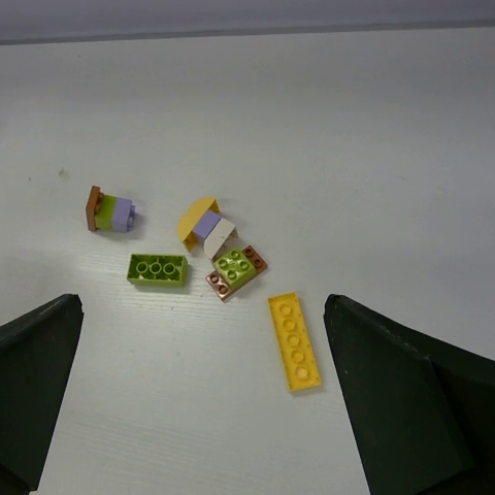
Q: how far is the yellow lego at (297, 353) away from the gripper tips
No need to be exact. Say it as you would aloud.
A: Twenty-eight centimetres.
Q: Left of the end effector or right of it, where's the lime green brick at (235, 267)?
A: Right.
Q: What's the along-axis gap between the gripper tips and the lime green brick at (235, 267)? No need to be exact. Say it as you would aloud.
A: Eighteen centimetres.
